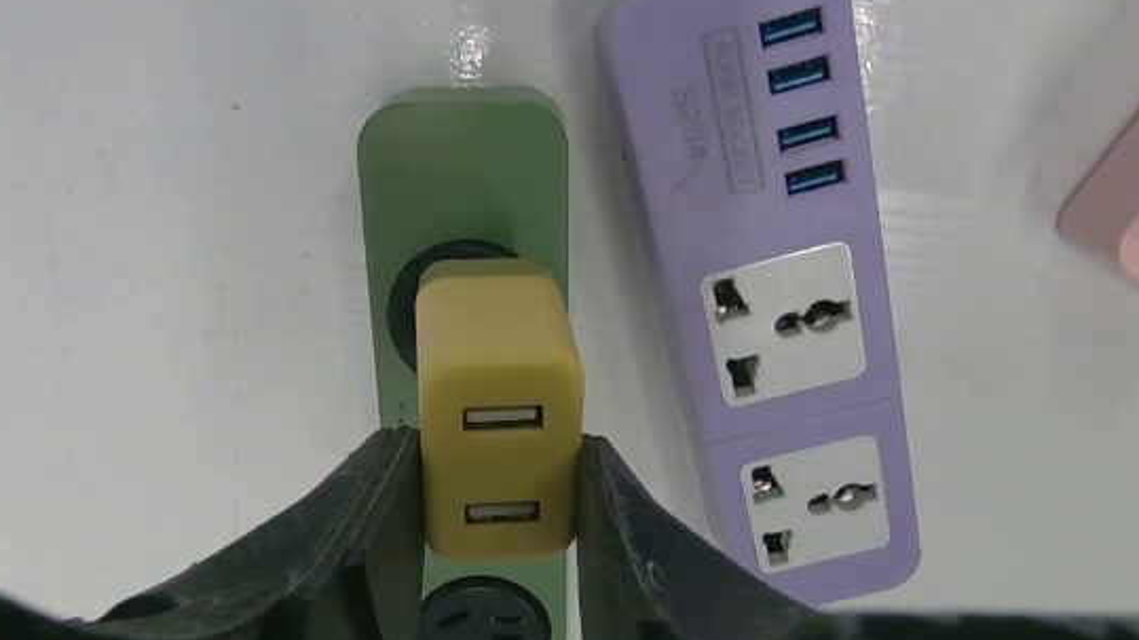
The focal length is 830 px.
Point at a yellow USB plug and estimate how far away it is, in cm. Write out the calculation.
Pixel: (501, 372)
Edge pixels: (422, 411), (582, 406)
Apparent size = √((582 - 422)² + (411 - 406)²) = 160 px
True size ≈ 2.5 cm
Distance from the camera = focal length × true size / apparent size = 830 × 2.5 / 160 = 13.0 cm
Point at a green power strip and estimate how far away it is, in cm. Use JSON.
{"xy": [459, 165], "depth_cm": 17.4}
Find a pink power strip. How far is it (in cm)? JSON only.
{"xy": [1131, 214], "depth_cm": 18.4}
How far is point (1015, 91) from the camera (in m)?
0.196
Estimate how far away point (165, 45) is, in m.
0.191
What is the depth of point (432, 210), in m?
0.177
